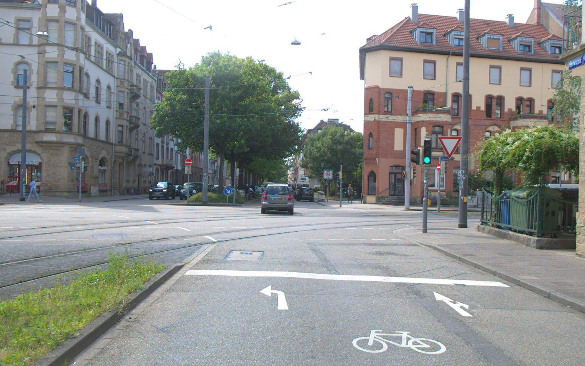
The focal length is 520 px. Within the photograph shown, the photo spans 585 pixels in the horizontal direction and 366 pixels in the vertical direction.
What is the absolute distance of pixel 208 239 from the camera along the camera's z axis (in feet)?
46.0

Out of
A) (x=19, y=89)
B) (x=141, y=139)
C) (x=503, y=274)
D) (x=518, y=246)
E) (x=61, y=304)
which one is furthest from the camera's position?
(x=141, y=139)

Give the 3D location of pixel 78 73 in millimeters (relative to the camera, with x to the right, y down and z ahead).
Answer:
(-18921, -9267, 45758)

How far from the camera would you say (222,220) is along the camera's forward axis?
2145 centimetres

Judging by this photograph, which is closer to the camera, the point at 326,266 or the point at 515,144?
the point at 326,266

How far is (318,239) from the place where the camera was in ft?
49.4

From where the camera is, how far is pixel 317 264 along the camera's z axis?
10271 mm

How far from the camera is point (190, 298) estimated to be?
6766 millimetres

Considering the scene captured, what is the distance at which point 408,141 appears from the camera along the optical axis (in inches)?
1978

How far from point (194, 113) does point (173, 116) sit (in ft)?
7.75

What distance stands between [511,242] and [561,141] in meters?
2.92

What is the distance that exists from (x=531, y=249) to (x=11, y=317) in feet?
39.1

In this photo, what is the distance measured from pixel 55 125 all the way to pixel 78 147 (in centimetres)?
266

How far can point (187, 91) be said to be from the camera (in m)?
43.4

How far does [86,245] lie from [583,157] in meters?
11.5

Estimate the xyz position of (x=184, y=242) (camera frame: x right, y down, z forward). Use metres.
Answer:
(-2.74, 1.44, 13.16)

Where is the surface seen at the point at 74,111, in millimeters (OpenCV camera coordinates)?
(-19176, -5990, 45568)

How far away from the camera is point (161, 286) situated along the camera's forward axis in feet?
24.9

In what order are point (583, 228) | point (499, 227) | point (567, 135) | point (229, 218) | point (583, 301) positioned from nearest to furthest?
point (583, 301)
point (583, 228)
point (567, 135)
point (499, 227)
point (229, 218)

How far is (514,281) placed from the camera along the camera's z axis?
9.22m

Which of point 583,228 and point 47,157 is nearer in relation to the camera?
point 583,228

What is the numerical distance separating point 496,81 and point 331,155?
1046 inches
